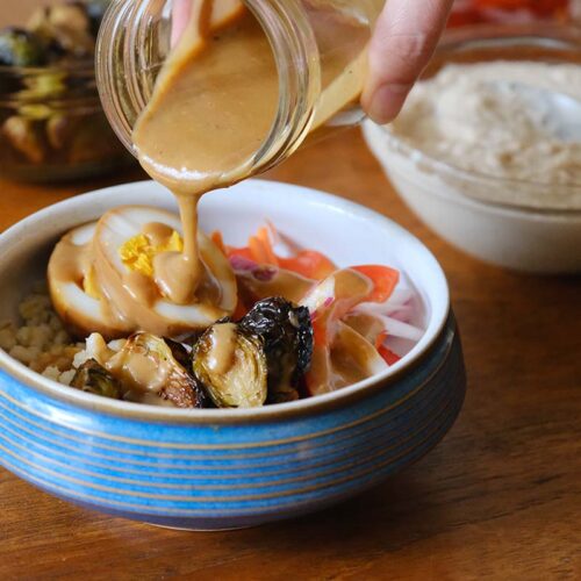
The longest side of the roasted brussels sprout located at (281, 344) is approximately 3.6cm.
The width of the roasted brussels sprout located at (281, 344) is 2.3cm.
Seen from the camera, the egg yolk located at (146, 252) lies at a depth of 56.2cm.
